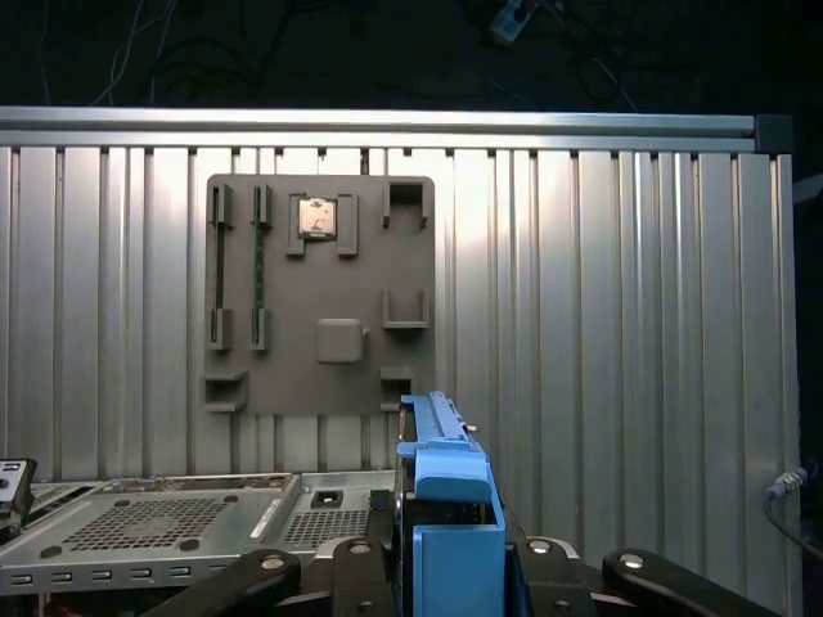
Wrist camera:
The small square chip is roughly 33 millimeters across.
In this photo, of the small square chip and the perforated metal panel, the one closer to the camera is the perforated metal panel.
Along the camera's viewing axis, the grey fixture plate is 461 millimeters out.
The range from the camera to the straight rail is 480 millimeters.
